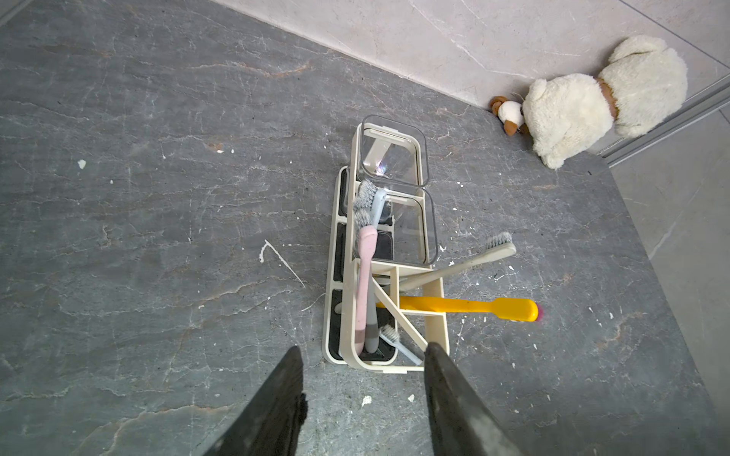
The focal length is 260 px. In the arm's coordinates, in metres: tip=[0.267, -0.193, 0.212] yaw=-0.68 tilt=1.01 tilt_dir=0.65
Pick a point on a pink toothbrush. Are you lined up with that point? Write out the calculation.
Pink toothbrush: pixel (368, 231)
Where the gripper would land, going straight down: (296, 366)
Error right in the image ≈ 0.035 m
Error up in the image ≈ 0.094 m
Image right, in the arm's axes = (cos(yaw), sin(yaw)) = (cos(-0.68), sin(-0.68)) = (0.778, -0.629)
Image up, in the arm's axes = (-sin(yaw), cos(yaw)) = (0.629, 0.778)
Move = error right · image right + error up · image up = 0.035 · (0.778, -0.629) + 0.094 · (0.629, 0.778) = (0.086, 0.051) m
Target = tip + move = (0.267, -0.193) + (0.086, 0.051) = (0.353, -0.142) m
Distance to move = √(0.086² + 0.051²) = 0.100 m
Lined up (within 0.02 m)? 0.100 ≥ 0.02, so no
